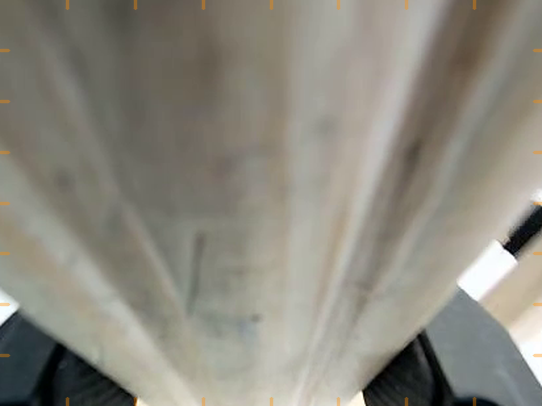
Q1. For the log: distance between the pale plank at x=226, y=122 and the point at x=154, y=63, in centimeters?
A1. 1.2 cm

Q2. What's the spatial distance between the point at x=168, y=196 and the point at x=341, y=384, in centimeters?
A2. 4.8 cm

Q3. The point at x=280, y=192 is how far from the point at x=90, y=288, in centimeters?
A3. 3.4 cm

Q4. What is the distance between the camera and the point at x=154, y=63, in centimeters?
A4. 5.0 cm

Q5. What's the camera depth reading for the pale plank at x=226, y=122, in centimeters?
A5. 5.3 cm

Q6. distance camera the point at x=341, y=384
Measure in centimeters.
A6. 7.6 cm

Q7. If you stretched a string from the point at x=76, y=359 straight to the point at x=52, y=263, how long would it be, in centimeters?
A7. 1.7 cm

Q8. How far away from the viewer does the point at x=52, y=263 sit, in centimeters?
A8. 5.9 cm

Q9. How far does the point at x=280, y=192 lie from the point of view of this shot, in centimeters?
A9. 5.6 cm

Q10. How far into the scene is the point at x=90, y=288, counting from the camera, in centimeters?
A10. 6.1 cm

